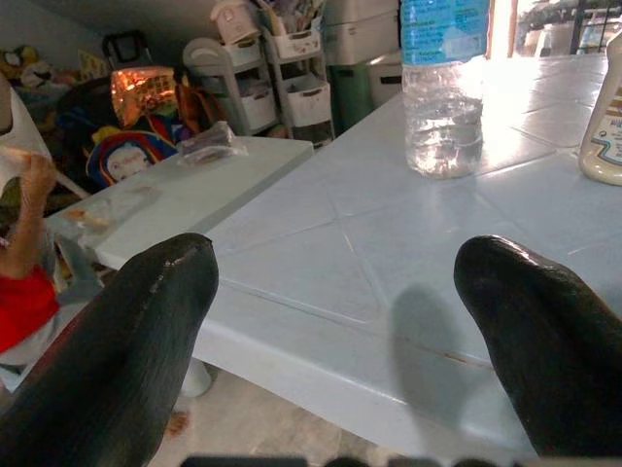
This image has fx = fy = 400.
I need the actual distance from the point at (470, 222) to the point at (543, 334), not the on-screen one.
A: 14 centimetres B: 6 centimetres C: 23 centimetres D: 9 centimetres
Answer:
C: 23 centimetres
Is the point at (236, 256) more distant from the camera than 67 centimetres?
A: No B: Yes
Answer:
A: No
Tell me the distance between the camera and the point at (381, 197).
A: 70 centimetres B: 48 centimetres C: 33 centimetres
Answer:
C: 33 centimetres
